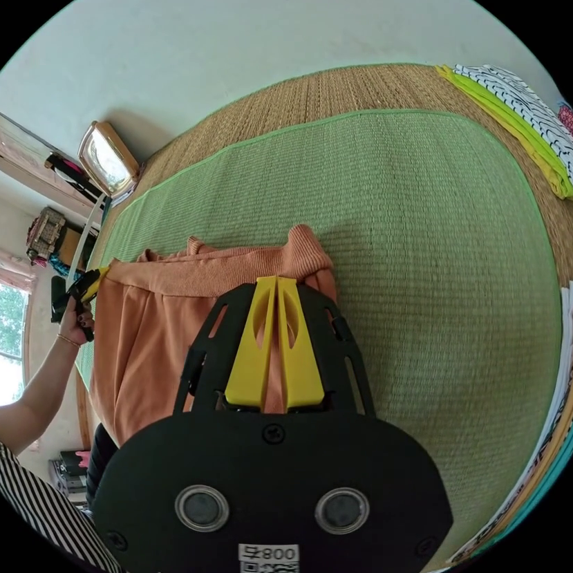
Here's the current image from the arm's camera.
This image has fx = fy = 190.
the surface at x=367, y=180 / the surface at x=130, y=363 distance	43.5cm
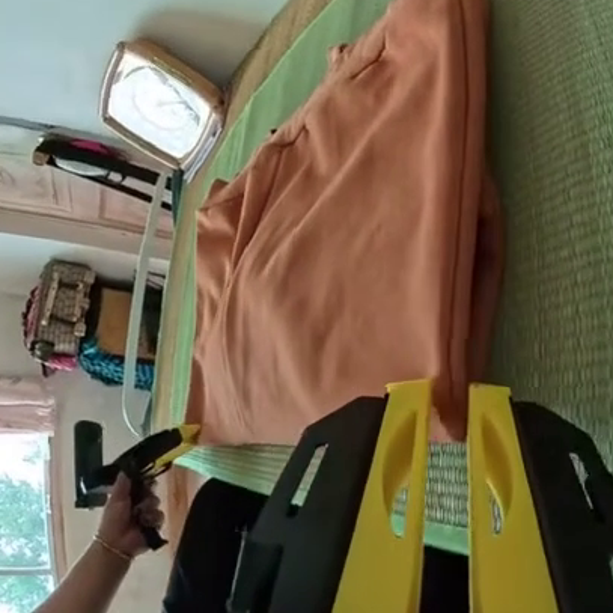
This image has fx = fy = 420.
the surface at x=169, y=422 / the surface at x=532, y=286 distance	96.9cm
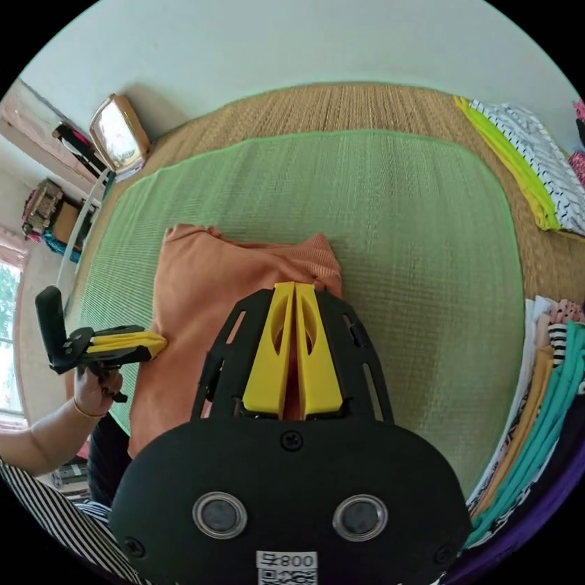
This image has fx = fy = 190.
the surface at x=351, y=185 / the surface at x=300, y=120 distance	24.9cm
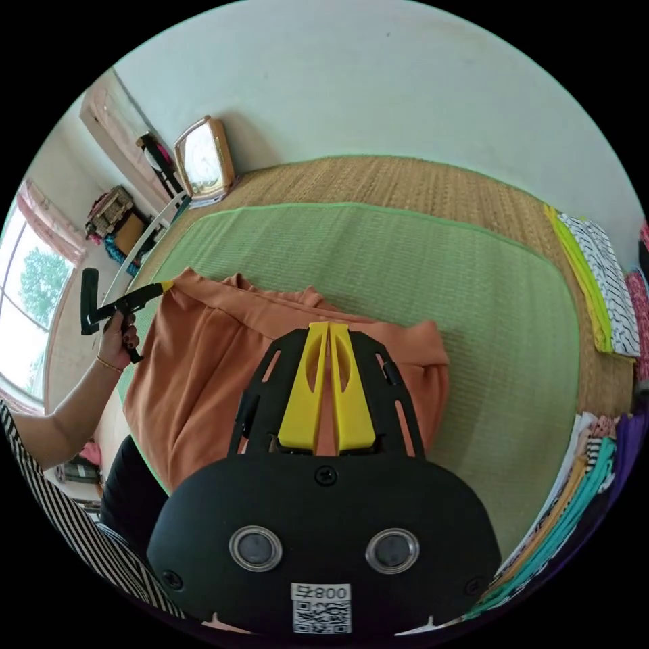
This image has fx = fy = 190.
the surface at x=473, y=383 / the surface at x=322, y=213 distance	43.0cm
